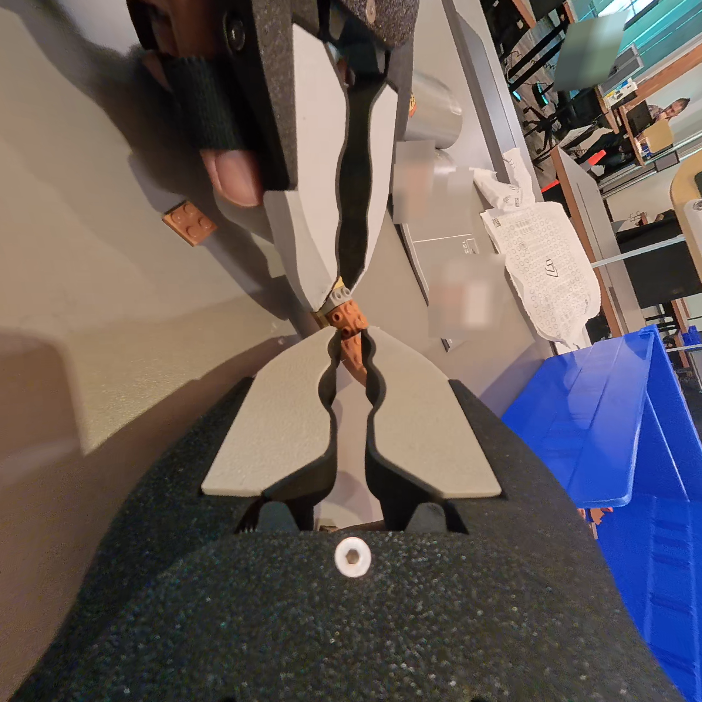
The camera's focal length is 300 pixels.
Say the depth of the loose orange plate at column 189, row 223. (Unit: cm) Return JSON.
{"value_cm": 14.1}
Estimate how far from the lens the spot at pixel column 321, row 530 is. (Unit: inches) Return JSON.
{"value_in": 5.8}
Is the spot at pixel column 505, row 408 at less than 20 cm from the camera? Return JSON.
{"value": false}
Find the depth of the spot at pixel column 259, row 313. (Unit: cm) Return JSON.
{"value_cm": 15.5}
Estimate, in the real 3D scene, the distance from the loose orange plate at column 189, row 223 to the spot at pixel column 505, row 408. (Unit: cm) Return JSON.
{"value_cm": 29.2}
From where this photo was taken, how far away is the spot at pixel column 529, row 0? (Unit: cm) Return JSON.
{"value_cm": 213.7}
